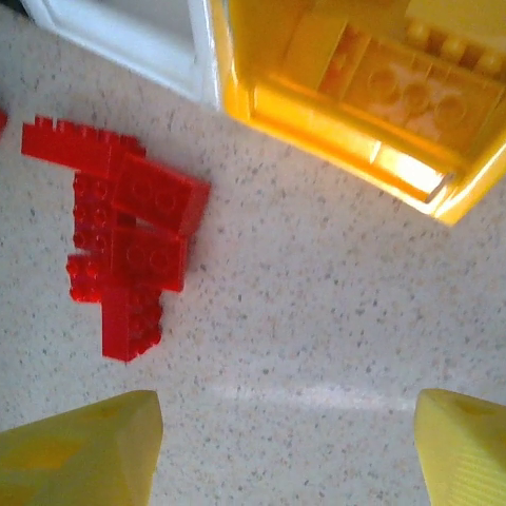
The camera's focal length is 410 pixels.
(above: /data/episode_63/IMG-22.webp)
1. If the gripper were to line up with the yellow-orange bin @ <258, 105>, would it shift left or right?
left
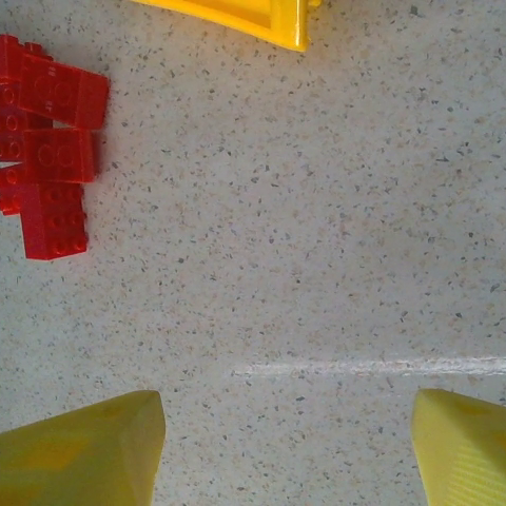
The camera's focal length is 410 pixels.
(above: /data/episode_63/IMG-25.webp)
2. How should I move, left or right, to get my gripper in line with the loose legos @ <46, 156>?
left
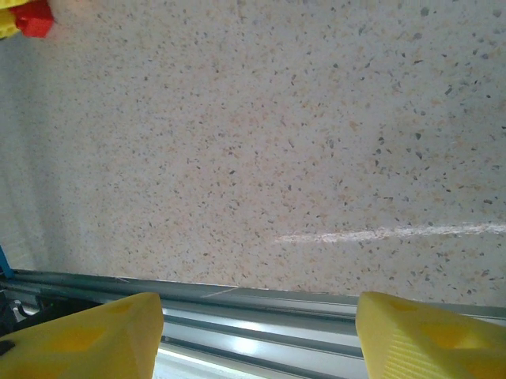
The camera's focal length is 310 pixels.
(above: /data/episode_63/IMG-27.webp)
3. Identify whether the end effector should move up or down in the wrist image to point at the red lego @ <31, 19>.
up
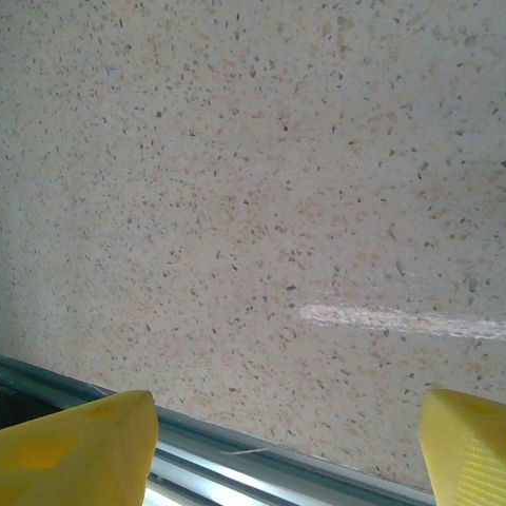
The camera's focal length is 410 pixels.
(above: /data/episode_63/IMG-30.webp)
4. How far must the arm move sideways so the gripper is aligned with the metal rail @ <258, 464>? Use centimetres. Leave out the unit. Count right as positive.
-1.6
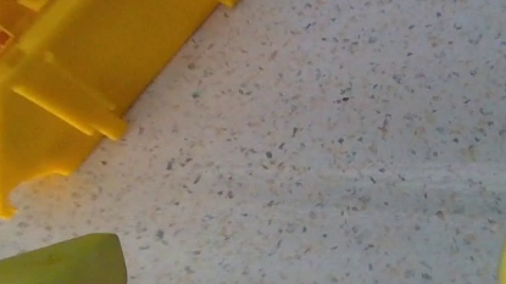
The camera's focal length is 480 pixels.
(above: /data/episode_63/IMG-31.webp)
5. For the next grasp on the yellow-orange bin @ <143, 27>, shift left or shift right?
left
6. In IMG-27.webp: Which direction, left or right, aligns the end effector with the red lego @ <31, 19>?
left
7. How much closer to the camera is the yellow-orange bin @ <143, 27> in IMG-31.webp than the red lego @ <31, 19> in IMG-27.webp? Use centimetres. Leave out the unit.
8.4
